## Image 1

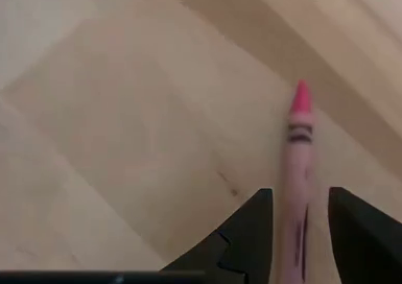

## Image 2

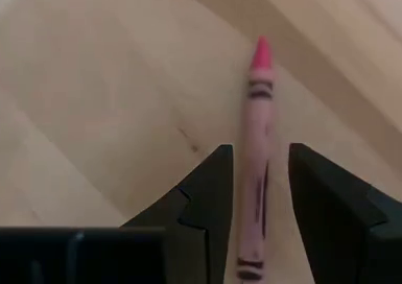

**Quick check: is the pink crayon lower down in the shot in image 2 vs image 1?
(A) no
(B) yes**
(A) no

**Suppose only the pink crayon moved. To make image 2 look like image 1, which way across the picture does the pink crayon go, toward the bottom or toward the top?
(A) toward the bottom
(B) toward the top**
(A) toward the bottom

